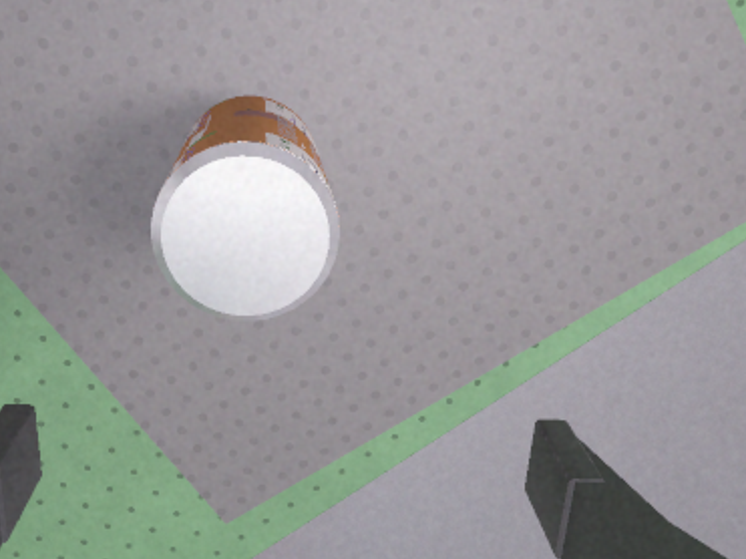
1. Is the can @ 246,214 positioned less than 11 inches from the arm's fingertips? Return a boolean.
True
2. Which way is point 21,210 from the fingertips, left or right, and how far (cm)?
13.7 centimetres to the left
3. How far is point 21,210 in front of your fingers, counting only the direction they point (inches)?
Approx. 9.4 inches
